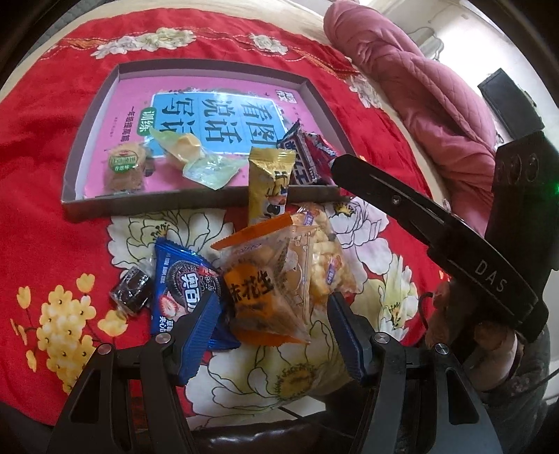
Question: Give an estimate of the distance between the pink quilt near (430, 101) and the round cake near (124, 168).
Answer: 798 mm

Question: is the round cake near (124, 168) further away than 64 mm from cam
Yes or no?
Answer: Yes

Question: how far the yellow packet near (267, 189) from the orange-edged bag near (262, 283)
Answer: 64 mm

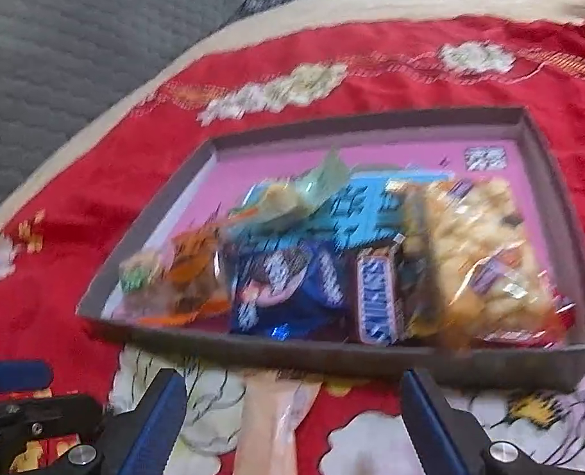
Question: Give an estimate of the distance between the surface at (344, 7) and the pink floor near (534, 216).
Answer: 822 mm

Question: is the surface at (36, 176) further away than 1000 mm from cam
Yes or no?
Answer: No

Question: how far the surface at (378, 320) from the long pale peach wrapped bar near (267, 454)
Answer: 80 mm

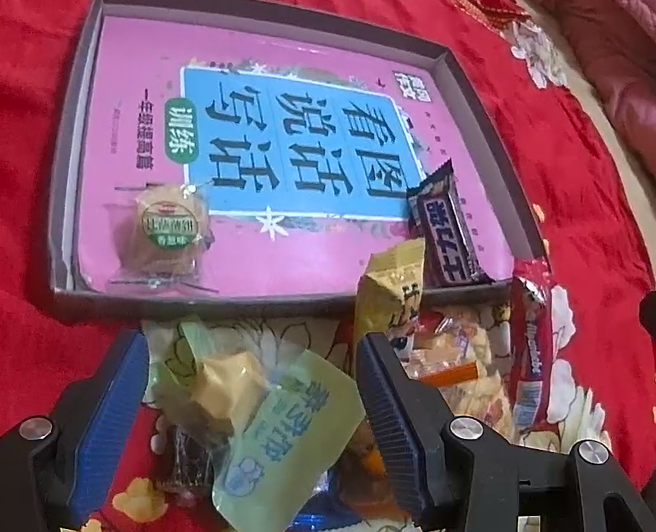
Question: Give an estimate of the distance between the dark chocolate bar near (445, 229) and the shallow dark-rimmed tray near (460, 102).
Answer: 157 mm

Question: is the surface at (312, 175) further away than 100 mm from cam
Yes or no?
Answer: Yes

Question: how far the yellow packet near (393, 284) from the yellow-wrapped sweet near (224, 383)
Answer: 81 mm

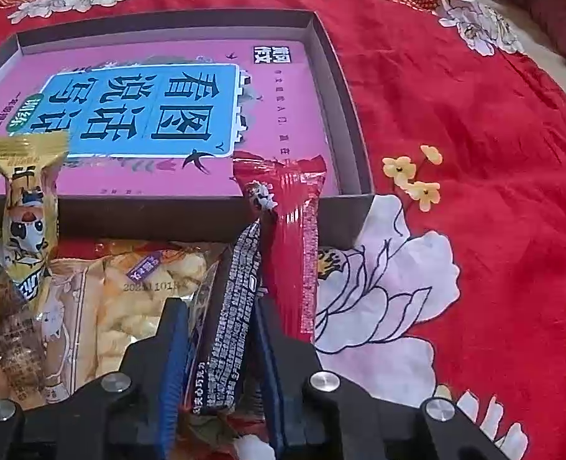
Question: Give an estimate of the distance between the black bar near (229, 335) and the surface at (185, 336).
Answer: 13 mm

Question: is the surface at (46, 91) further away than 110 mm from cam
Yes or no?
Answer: Yes

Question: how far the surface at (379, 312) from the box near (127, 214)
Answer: 123 mm

